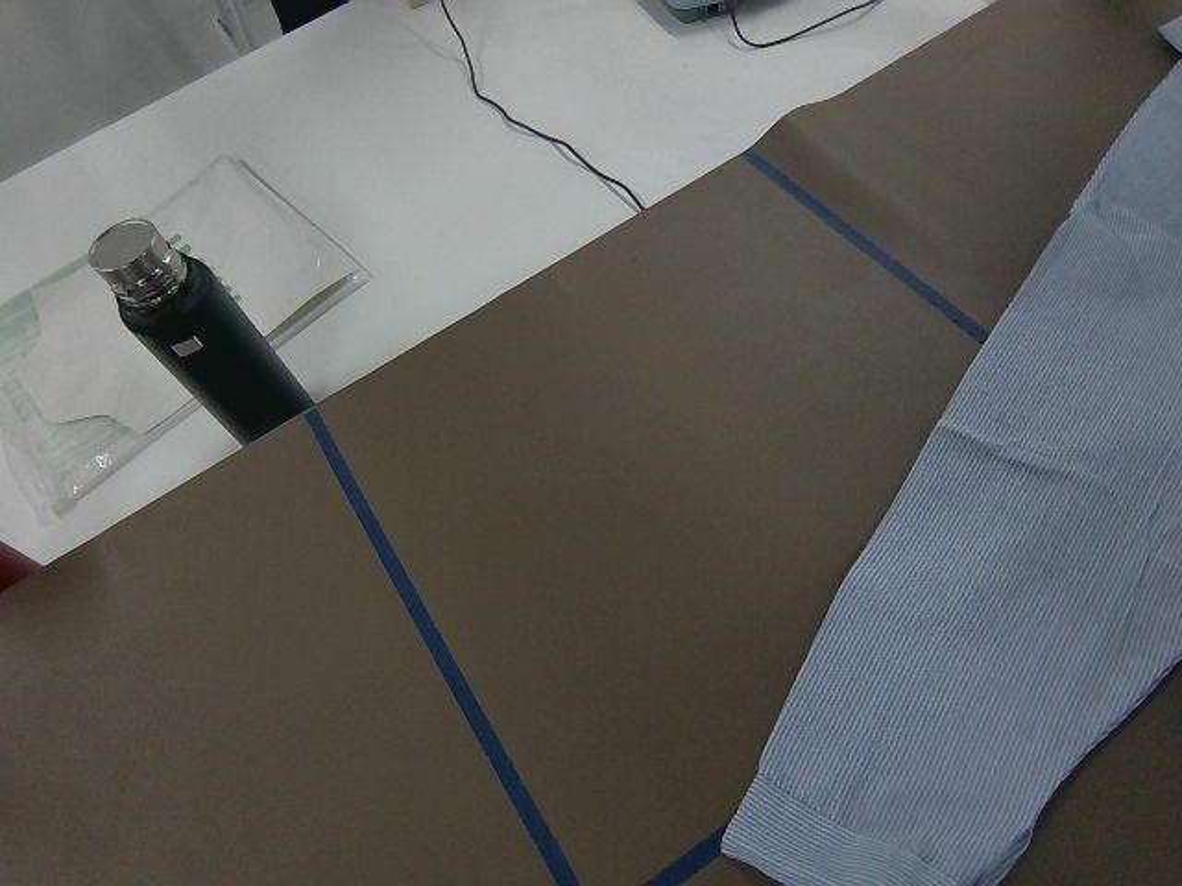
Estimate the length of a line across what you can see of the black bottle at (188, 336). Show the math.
Actual span ≈ 6.7 cm
Opposite edges: (161, 362), (229, 297)
Span in the image = √((229 − 161)² + (362 − 297)²) = 94 px
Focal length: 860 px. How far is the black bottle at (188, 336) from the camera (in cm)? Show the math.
Depth = focal length × actual span / span in the image = 860 × 6.7 / 94 = 61.3 cm
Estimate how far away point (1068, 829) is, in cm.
41.3
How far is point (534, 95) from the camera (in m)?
0.952
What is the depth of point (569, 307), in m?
0.641
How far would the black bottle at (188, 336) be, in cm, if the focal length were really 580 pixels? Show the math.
Depth = focal length × actual span / span in the image = 580 × 6.7 / 94 = 41.3 cm
